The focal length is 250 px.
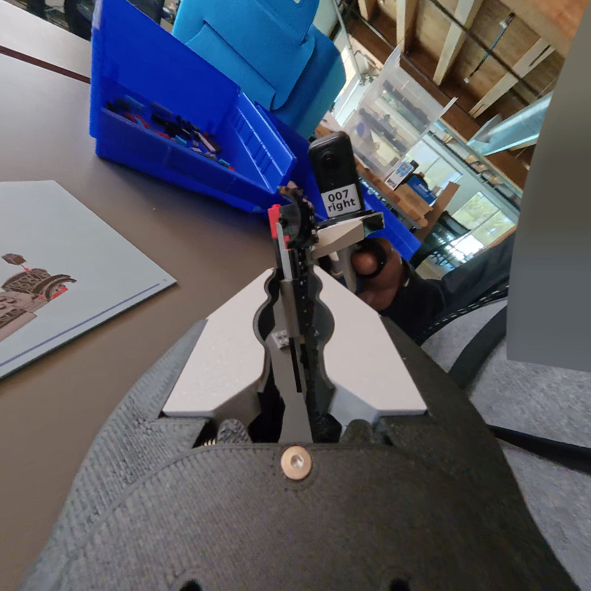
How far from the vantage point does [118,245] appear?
199 mm

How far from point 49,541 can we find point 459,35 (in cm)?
646.0

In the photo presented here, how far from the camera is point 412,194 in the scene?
4.881 feet

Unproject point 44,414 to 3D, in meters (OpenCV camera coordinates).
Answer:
(-0.116, 0.055, 0.115)

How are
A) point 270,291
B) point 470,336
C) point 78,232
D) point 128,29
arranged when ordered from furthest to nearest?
point 128,29, point 470,336, point 78,232, point 270,291

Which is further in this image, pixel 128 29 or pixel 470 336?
pixel 128 29

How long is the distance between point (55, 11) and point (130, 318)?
3.504m

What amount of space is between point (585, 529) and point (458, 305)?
234 millimetres

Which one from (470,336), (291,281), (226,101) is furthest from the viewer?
(226,101)

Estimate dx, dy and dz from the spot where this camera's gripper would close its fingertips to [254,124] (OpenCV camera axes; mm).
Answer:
(-69, -268, 260)

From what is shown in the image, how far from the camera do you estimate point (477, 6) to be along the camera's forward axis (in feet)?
11.394

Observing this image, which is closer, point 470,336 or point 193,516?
point 193,516

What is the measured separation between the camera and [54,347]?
0.434 ft

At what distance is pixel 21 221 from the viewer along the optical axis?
0.165 meters

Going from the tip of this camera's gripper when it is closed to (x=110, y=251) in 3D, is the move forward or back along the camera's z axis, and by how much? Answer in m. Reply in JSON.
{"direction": "forward", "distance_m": 0.039}

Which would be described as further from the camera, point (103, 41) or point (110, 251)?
point (103, 41)

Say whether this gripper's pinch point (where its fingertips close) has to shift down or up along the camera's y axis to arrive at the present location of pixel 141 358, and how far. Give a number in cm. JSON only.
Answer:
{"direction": "down", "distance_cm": 5.6}

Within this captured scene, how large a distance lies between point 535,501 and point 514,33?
5816mm

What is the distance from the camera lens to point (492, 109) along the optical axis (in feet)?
16.292

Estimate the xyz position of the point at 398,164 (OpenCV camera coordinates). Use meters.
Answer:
(0.631, -0.803, 1.516)

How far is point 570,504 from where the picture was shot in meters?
0.122

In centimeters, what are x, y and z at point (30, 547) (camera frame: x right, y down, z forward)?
(-9.7, 9.2, 9.1)

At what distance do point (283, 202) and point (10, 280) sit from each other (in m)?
0.302

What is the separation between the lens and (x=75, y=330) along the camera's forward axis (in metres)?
0.143

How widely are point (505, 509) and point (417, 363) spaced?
0.116 feet

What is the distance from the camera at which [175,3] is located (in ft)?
8.802

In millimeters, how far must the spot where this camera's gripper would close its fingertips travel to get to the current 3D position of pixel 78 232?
168
